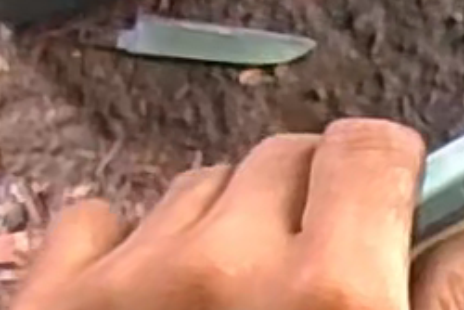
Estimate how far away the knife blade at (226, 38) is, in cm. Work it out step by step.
Endpoints: (119, 32), (307, 56)
True size ≈ 15.4 cm
Size in pixels = √((307 − 119)² + (56 − 32)²) = 190 px
Focal length ≈ 1130 px
Distance = focal length × true size / size in pixels = 1130 × 15.4 / 190 = 91.6 cm
